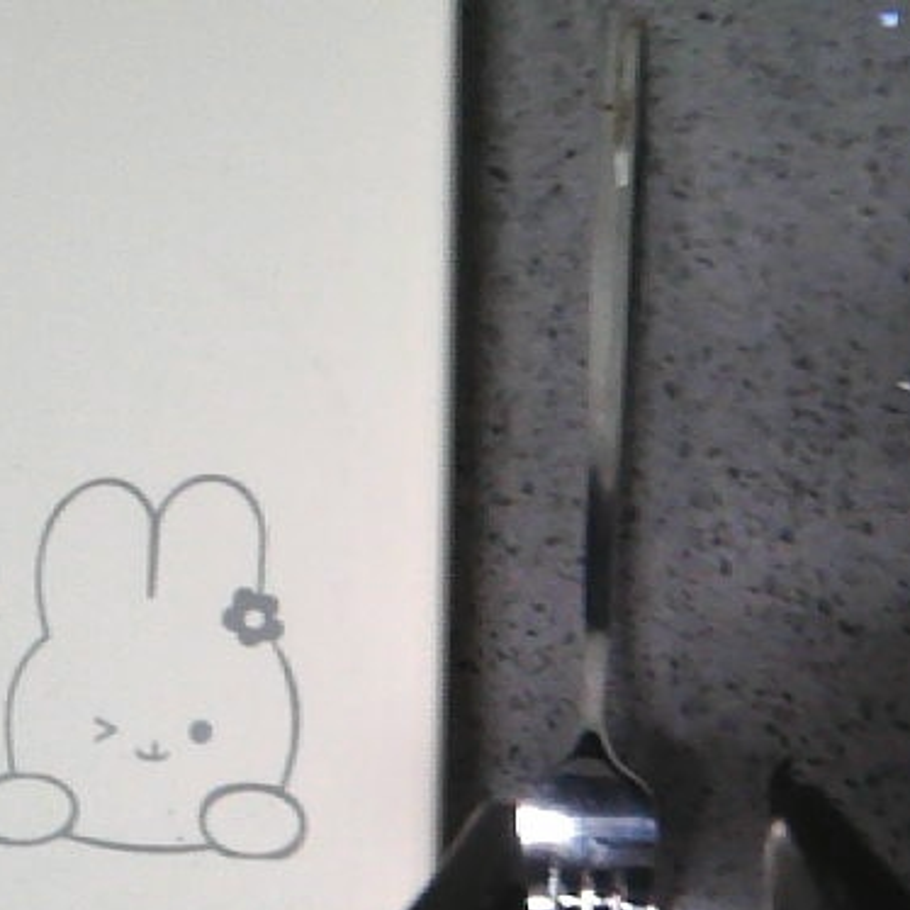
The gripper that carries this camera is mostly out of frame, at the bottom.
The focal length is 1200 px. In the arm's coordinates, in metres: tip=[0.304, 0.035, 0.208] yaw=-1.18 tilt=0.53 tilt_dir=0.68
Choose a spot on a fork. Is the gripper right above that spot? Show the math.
Fork: pixel (590, 833)
Spot straight below the gripper: (745, 813)
Offset right in the picture: about -0.025 m
Offset up in the picture: about -0.002 m
Picture right, in the arm's axes = (cos(yaw), sin(yaw)) = (cos(-1.18), sin(-1.18)) = (0.381, -0.925)
Picture up, in the arm's axes = (-sin(yaw), cos(yaw)) = (0.925, 0.381)
Move = offset right * picture right + offset up * picture up = -0.025 * (0.381, -0.925) + (-0.002) * (0.925, 0.381) = (-0.011, 0.022) m
Target = tip + move = (0.304, 0.035) + (-0.011, 0.022) = (0.293, 0.057) m
Distance to move = sqrt((-0.011)^2 + 0.022^2) = 0.025 m
Lined up (within 0.02 m)? 0.025 >= 0.02, so no
